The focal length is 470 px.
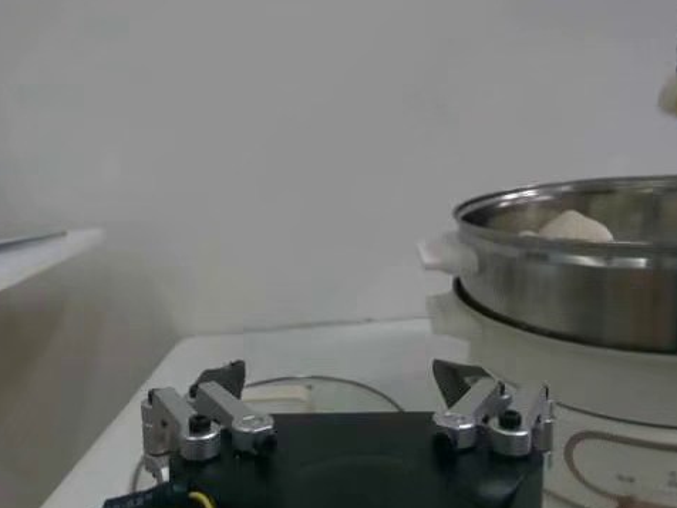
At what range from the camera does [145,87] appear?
67.4 centimetres

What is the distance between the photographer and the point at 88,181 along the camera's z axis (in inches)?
27.85

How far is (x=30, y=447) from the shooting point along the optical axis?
82.8 cm

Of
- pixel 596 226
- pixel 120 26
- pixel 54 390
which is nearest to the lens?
pixel 596 226

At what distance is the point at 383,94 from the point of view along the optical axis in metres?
0.678

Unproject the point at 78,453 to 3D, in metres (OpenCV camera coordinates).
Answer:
(-0.482, 0.369, 0.833)

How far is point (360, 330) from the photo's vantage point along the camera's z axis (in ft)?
2.404

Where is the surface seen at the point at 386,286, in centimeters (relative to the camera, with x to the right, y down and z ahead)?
(7.5, 5.2, 75.2)

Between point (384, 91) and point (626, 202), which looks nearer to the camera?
point (626, 202)

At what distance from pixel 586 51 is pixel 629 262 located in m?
0.495

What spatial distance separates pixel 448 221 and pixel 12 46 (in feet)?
2.289

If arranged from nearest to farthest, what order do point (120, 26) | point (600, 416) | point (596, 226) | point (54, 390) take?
point (600, 416) → point (596, 226) → point (120, 26) → point (54, 390)

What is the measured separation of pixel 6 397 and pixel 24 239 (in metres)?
0.364

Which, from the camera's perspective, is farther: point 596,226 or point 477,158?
point 477,158

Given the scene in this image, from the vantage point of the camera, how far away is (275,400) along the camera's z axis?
0.455m

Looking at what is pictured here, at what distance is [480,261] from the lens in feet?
1.247

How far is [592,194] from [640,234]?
0.199 feet

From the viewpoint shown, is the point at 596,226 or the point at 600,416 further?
the point at 596,226

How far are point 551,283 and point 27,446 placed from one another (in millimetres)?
940

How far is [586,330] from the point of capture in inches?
12.48

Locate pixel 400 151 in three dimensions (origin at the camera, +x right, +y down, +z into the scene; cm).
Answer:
(9.1, -15.1, 69.9)

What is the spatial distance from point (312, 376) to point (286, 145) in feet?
1.099

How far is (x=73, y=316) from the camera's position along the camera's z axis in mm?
764
